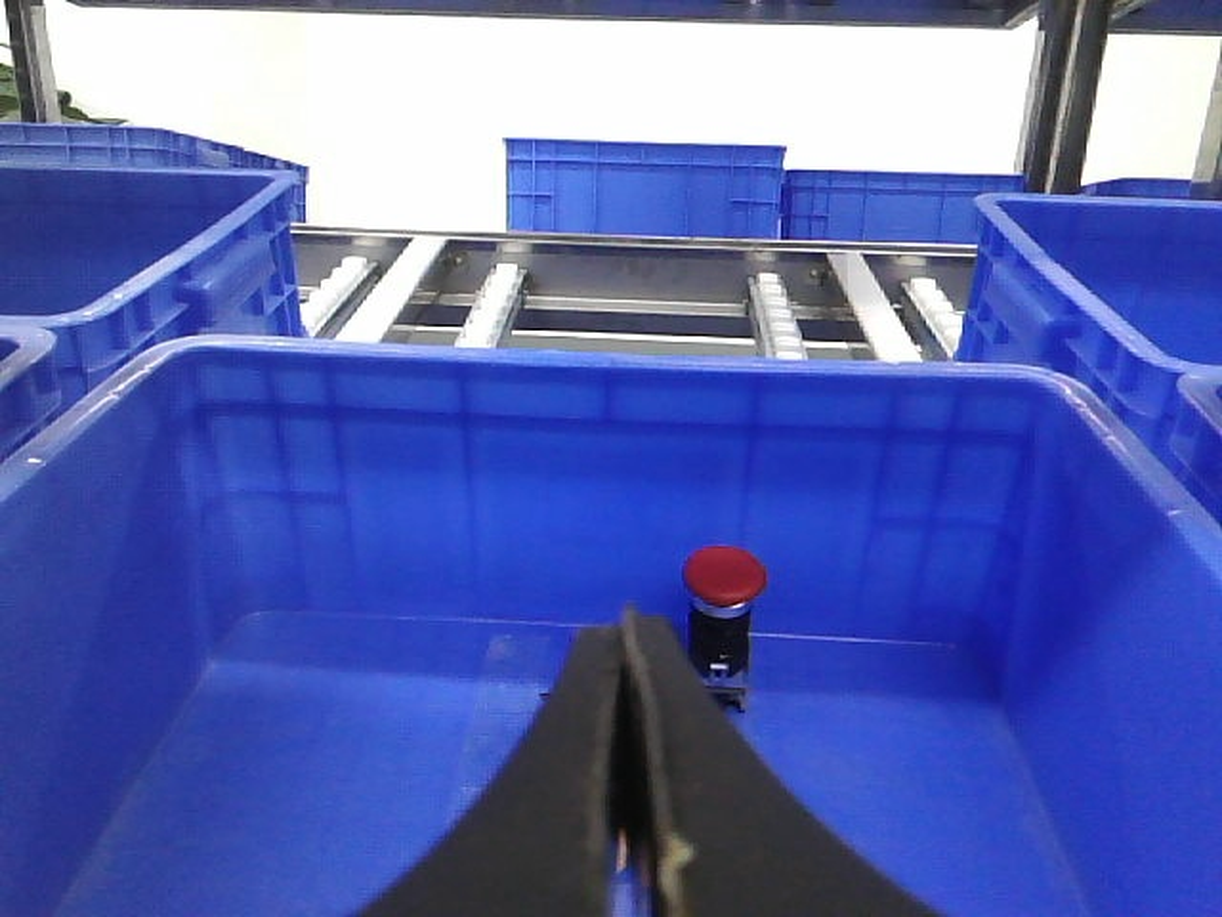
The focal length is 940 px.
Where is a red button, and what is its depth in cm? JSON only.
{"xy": [722, 574], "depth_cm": 43.4}
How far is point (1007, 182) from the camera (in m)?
1.677
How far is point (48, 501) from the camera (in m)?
0.354
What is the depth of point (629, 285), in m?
1.078
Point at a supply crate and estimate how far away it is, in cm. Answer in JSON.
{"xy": [569, 186], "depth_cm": 142.3}
